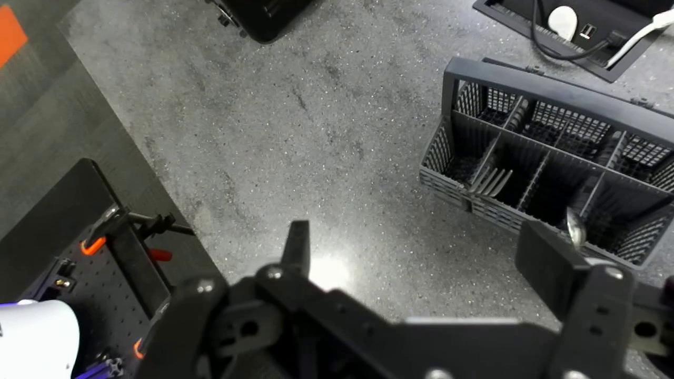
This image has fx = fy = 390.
Point <421, 307> sits nineteen inches from the camera.
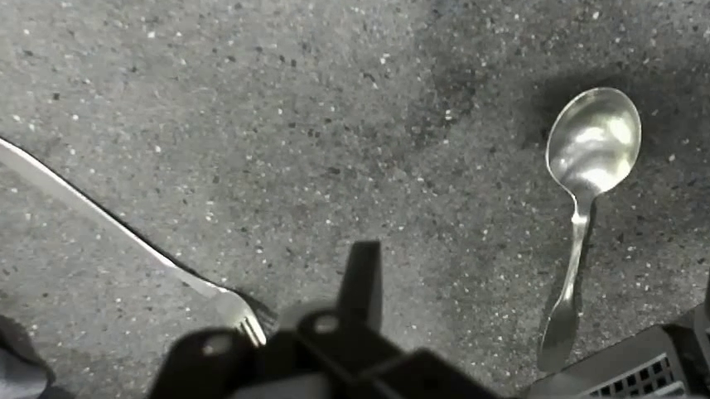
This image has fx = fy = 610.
Point <25, 396> sits sixteen inches from the camera.
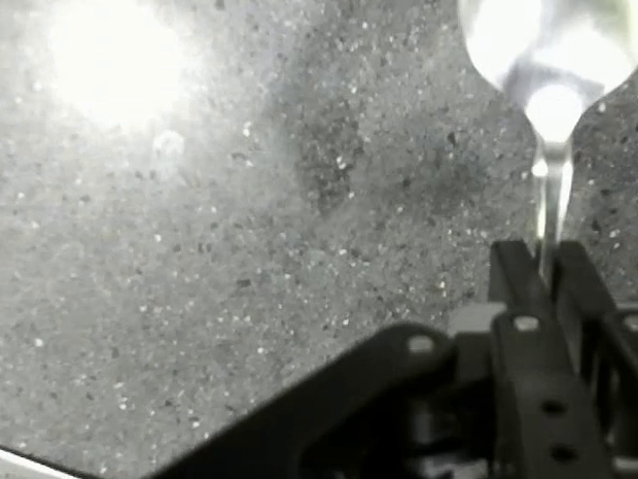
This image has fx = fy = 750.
Point <570, 223> sits eleven inches from the camera.
